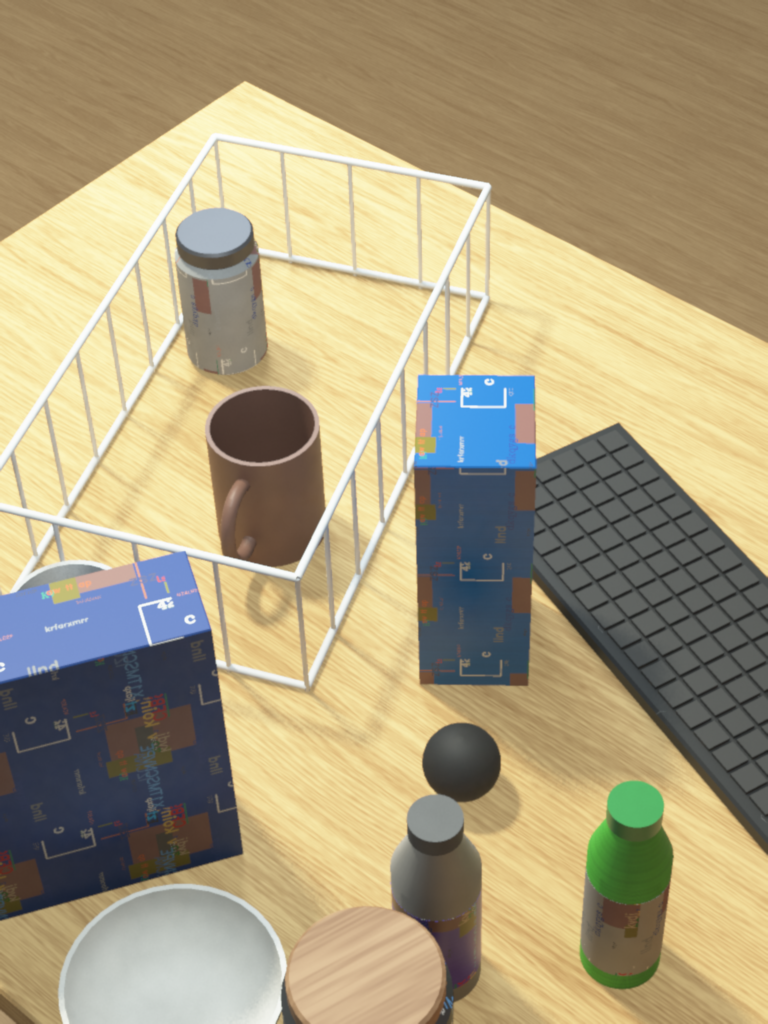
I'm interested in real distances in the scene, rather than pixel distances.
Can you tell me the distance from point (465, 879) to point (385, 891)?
0.139 meters

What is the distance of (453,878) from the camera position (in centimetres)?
106.5

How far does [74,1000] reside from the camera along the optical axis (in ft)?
3.678

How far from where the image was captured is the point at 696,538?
136.4cm

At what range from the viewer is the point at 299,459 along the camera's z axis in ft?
4.322

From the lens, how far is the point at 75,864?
1.175 meters

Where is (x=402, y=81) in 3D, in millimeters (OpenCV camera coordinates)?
(30, -689, 3217)

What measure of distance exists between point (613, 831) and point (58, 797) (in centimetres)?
31.1

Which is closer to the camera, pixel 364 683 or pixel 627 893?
pixel 627 893

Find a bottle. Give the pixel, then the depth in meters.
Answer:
(626,889), 1.074 meters

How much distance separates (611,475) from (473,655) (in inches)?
7.93

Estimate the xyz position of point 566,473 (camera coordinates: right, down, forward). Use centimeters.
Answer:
(12.8, -2.7, 141.3)

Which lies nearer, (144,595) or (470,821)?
(144,595)

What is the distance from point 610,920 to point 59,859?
32.0 centimetres

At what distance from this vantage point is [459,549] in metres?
1.209

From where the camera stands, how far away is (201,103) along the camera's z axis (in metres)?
3.192

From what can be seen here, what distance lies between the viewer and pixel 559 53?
325.8 cm

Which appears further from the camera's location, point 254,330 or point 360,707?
point 254,330

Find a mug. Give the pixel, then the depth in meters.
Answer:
[267,493], 1.327 meters
